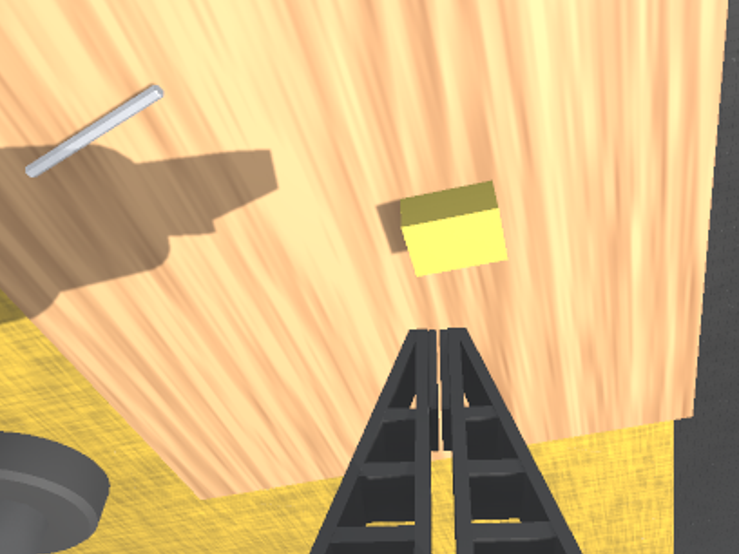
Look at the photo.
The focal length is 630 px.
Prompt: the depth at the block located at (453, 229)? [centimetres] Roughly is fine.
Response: The block located at (453, 229) sits about 22 cm away.

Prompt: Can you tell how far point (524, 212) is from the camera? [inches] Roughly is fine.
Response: The depth is 9 in.

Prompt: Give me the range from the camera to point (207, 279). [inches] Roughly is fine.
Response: 10 in or so.

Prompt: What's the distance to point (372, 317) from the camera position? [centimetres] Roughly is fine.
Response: I'd say 28 cm.

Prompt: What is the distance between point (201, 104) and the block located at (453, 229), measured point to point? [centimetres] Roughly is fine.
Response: About 9 cm apart.

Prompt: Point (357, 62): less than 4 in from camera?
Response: no

